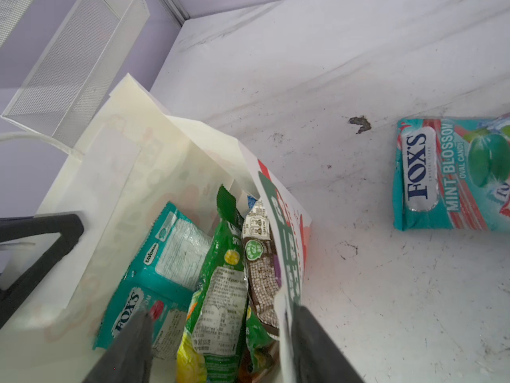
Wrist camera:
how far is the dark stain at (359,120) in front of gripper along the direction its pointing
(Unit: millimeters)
311 mm
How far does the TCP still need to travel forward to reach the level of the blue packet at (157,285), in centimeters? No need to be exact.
11 cm
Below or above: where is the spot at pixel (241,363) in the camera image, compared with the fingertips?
Below
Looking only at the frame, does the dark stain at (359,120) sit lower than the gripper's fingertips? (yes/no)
No
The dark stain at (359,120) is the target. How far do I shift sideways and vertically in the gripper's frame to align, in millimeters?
209 mm right, 31 mm down
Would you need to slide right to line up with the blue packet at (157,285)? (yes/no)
No
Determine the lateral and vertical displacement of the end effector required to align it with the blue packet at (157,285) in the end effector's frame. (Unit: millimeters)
52 mm left, 110 mm down
